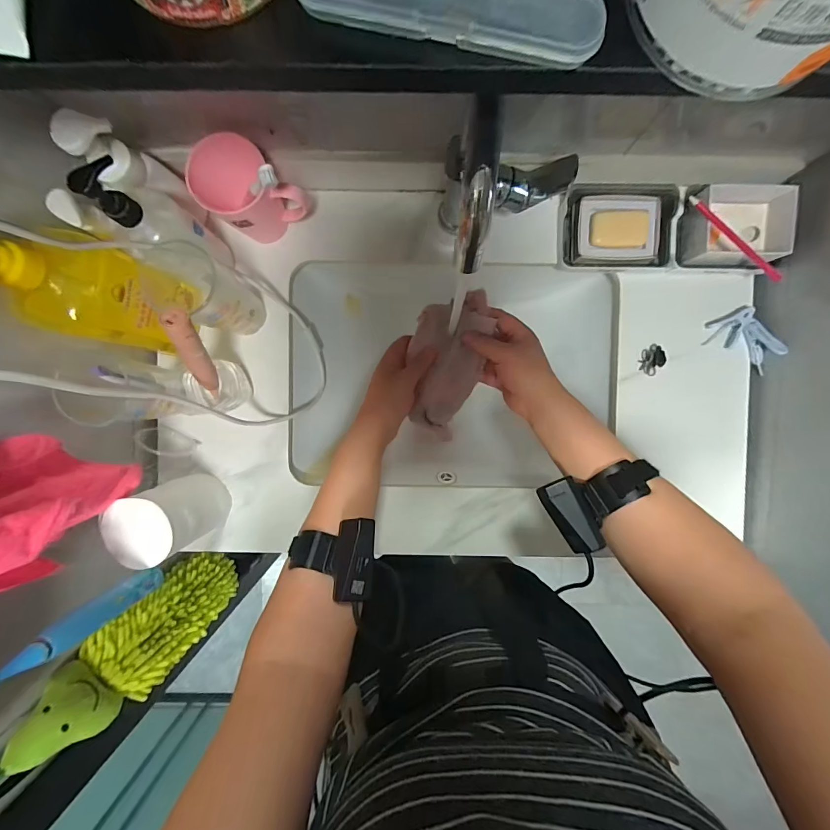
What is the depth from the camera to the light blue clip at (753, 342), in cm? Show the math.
Opposite edges: (714, 318), (761, 374)
Real size across the line of sight ≈ 9.5 cm
Size in the image = √((761 - 714)² + (374 - 318)²) = 73 px
Focal length ≈ 380 px
Depth = focal length × real size / size in the image = 380 × 9.5 / 73 = 49.5 cm
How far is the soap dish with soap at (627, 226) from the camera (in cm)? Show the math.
Opposite edges: (563, 226), (671, 226)
Real size across the line of sight ≈ 13.7 cm
Size in the image = 671 - 563 = 108 px
Depth = focal length × real size / size in the image = 380 × 13.7 / 108 = 48.2 cm
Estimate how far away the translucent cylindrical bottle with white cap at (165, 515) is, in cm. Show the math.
Opposite edges: (104, 546), (231, 498)
Real size across the line of sight ≈ 16.5 cm
Size in the image = √((231 - 104)² + (546 - 498)²) = 136 px
Depth = focal length × real size / size in the image = 380 × 16.5 / 136 = 46.1 cm
